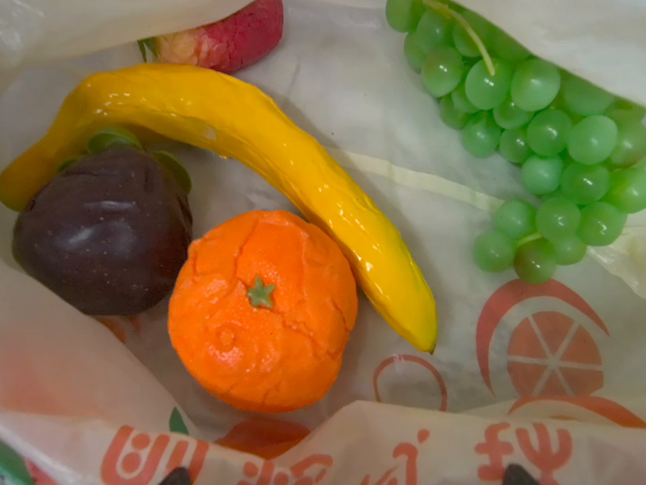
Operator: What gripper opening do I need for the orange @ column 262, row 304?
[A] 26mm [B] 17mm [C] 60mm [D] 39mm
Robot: C
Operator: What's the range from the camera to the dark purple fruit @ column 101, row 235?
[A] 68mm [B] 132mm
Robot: B
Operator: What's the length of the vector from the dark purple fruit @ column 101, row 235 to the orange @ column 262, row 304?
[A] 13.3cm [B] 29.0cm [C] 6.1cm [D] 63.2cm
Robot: C
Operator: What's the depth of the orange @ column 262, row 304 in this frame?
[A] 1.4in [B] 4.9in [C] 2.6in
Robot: B
